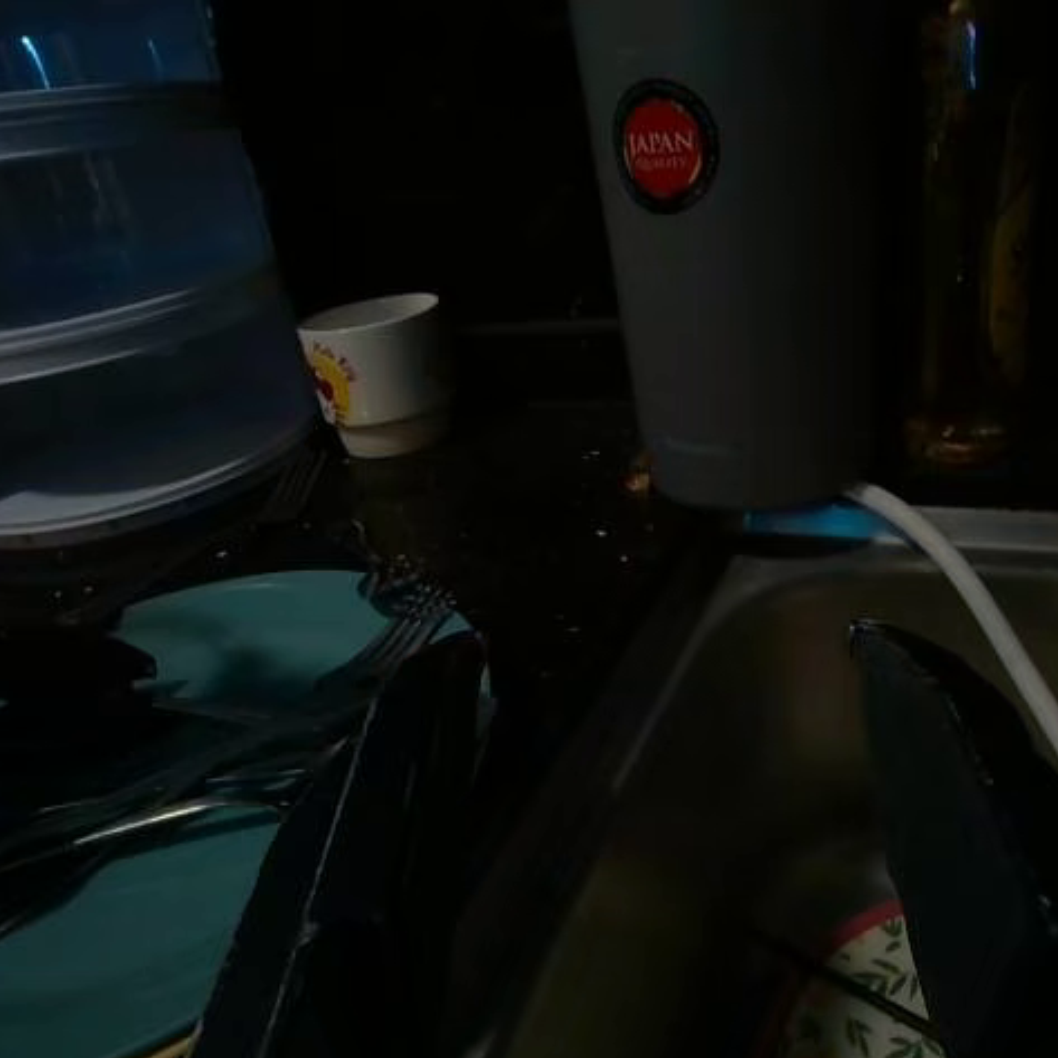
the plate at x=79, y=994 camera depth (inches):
8.2
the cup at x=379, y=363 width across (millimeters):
79
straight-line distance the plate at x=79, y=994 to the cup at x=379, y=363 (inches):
14.4
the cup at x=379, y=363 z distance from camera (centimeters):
51.6
